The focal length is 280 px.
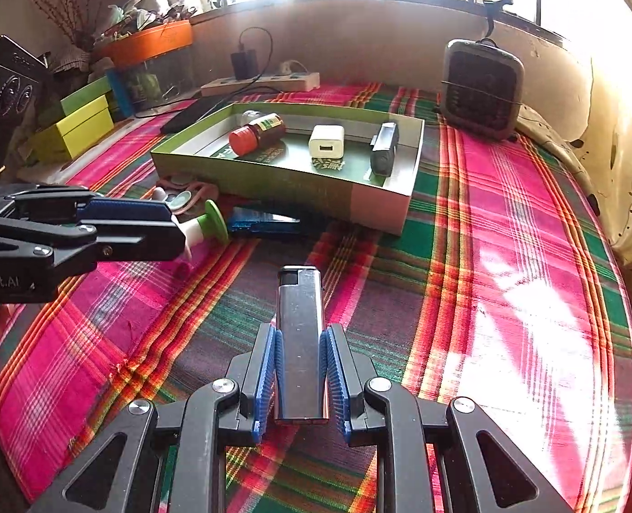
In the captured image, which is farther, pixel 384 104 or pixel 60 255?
pixel 384 104

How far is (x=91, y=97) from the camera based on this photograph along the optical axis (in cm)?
39.6

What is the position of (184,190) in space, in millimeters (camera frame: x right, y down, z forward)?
(-112, -57, 215)

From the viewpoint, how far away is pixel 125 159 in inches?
12.95

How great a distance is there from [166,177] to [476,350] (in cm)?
27.8

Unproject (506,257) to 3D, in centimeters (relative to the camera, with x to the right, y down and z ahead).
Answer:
(13.9, 0.0, 16.9)

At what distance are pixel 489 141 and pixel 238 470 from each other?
1.412ft

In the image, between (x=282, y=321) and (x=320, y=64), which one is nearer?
(x=282, y=321)

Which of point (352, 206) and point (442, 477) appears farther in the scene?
point (352, 206)

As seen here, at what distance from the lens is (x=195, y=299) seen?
160 mm

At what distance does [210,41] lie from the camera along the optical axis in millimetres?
518

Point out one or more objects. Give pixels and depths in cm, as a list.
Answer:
- silver lighter (300,333): 12.0 cm

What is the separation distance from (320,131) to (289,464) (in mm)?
271

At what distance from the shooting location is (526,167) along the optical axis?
0.866 ft

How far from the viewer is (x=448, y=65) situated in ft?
0.92

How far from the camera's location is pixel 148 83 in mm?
489

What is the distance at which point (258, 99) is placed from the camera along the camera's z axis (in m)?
0.43

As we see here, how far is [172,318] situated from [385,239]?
0.15 m
